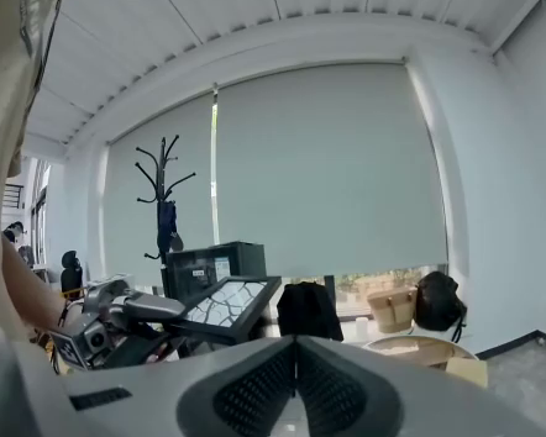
Depth to the point at 136,262, please.
1.64 m

How much greater is the camera distance to the point at 136,185 than to the point at 276,84?
0.29 m

Distance of the point at 195,127 from the lens?
1.61 m

At what distance from the camera does the point at 163,110 appear?
1.76 m

How far away does the point at 347,266 sit from the point where this was shot?
1.14 m

the camera and the point at 197,338 less than 0.13 m apart? Return a boolean.
false

